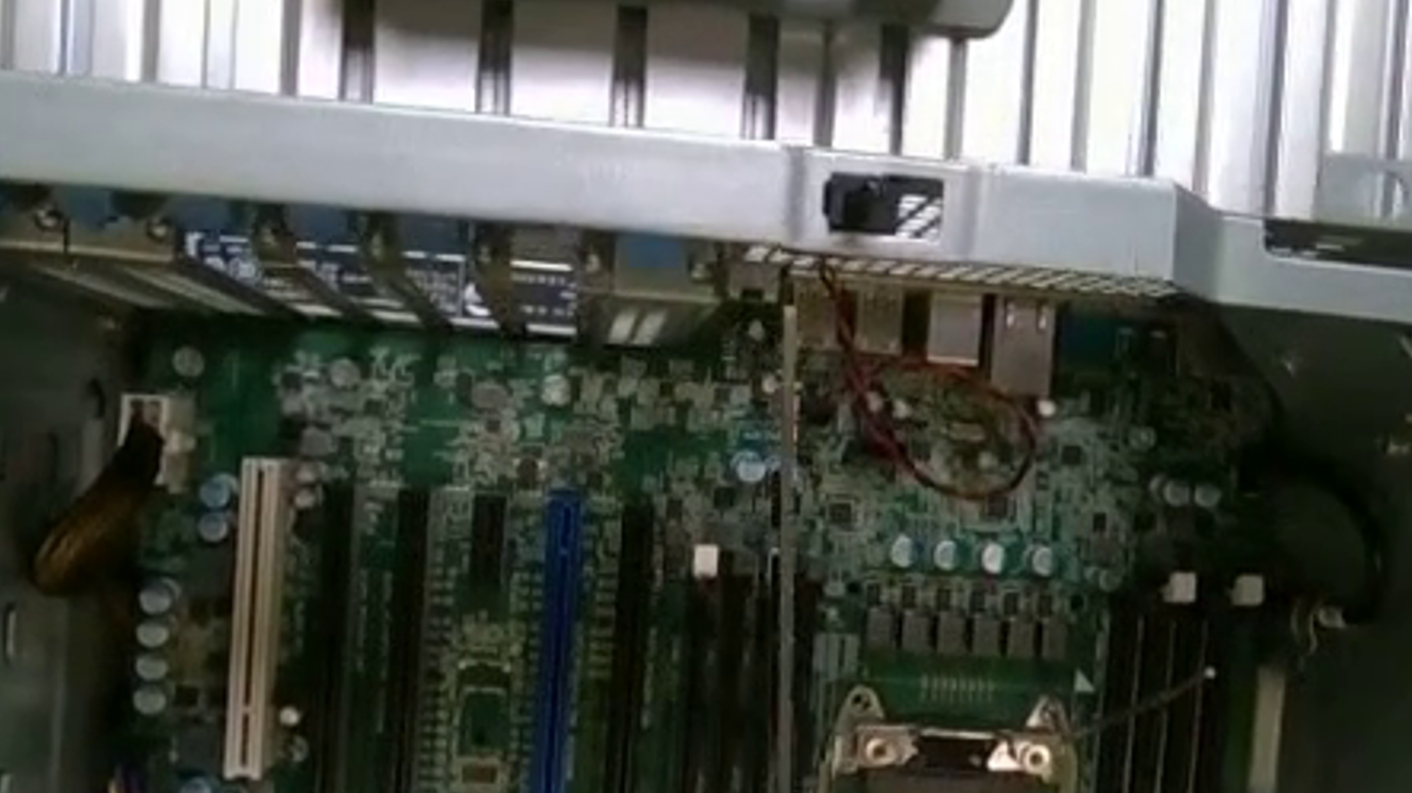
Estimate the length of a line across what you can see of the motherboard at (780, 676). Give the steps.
Real size: about 30.6 cm
Opposite edges: (128, 703), (1201, 659)
Size in pixels = sqrt((1201 - 128)^2 + (703 - 659)^2) = 1074 px
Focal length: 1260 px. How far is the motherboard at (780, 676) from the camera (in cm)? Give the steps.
Distance from the camera = focal length * real size / size in pixels = 1260 * 30.6 / 1074 = 35.9 cm
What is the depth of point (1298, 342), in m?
0.282
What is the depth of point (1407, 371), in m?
0.263
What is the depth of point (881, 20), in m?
0.376
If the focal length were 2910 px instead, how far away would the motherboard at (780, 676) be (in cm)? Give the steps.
Distance from the camera = focal length * real size / size in pixels = 2910 * 30.6 / 1074 = 82.9 cm
